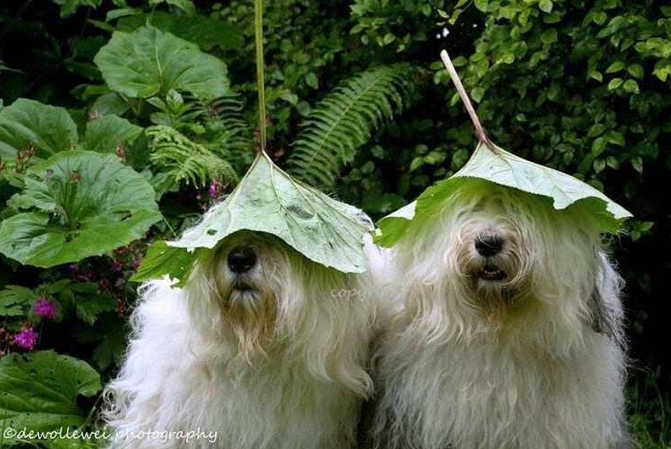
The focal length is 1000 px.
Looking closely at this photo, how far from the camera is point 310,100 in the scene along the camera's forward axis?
5.08 metres

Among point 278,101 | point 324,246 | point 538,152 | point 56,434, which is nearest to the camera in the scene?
point 324,246

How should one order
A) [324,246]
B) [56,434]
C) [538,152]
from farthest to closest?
[538,152]
[56,434]
[324,246]

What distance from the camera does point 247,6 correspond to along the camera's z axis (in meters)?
5.37

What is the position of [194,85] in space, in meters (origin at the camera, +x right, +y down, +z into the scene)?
(-0.63, -0.62, 4.49)

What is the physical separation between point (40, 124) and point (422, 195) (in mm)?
2007

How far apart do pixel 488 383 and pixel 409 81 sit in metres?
2.06

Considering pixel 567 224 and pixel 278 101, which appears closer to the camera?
pixel 567 224

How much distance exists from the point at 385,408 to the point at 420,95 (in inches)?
78.4

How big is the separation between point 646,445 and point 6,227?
2523 mm

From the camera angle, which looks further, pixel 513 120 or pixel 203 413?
pixel 513 120

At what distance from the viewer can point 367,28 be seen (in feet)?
15.2

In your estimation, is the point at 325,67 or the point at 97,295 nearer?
the point at 97,295

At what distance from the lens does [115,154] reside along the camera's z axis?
4072 mm

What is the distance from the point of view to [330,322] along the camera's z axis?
9.32 feet

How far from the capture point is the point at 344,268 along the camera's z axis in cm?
273

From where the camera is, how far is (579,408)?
2918mm

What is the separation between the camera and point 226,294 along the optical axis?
274cm

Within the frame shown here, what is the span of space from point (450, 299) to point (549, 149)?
61.5 inches

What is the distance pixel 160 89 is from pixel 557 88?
174 centimetres

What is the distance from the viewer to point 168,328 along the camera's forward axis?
117 inches

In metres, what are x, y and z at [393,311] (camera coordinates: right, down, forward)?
(0.17, 0.26, 2.99)

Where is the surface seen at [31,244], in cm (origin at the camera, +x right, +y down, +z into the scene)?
(-107, 7, 352)
